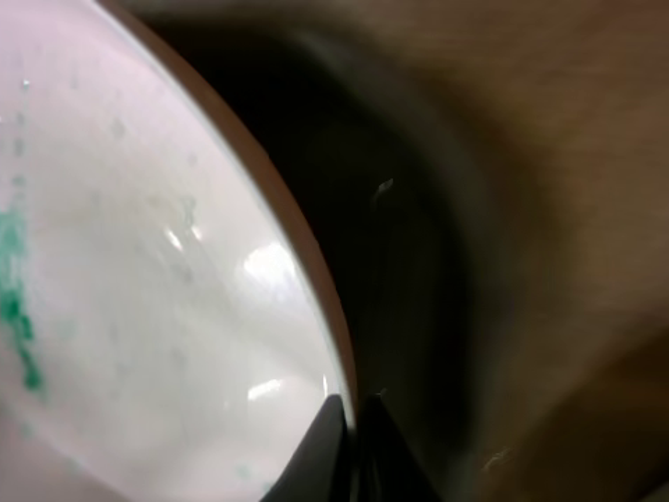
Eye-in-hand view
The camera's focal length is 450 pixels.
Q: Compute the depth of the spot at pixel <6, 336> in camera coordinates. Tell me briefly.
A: 15.1 cm, roughly.
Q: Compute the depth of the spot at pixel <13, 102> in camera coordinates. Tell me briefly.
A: 11.5 cm, roughly.
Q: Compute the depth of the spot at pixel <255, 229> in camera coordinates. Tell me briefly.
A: 9.9 cm, roughly.
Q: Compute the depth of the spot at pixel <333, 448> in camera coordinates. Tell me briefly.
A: 6.9 cm, roughly.
